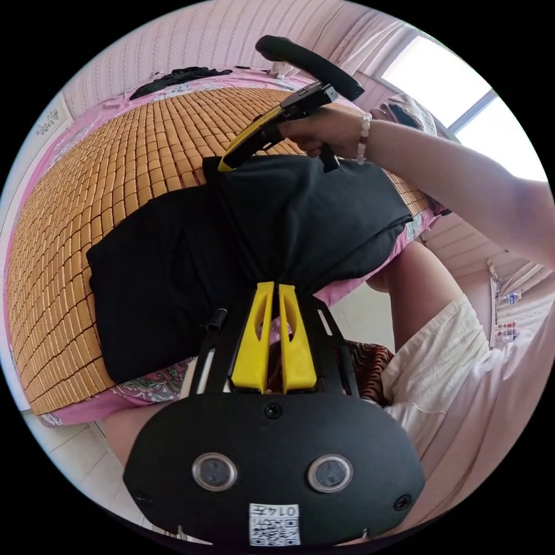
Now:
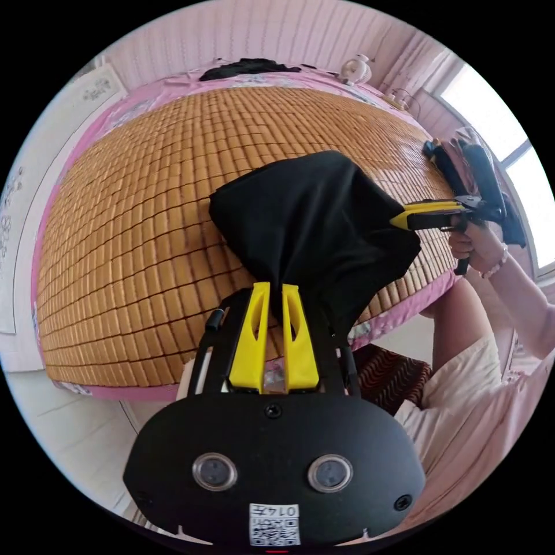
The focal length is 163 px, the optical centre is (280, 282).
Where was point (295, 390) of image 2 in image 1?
on the gripper
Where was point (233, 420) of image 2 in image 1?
on the gripper
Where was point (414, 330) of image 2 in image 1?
[381, 309]
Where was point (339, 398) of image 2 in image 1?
on the gripper
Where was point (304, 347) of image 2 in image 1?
moved
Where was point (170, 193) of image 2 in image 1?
[74, 218]
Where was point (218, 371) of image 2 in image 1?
on the gripper
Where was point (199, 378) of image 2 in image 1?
on the gripper
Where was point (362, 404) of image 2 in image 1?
on the gripper
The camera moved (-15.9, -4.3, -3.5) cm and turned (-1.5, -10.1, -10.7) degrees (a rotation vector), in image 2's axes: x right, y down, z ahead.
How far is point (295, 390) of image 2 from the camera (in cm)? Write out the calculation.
Match in image 1: it moves with the camera, so can't triangulate
Depth ≈ 6.0 cm
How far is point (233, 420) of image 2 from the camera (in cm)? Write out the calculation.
Match in image 1: it moves with the camera, so can't triangulate
Depth ≈ 4.2 cm
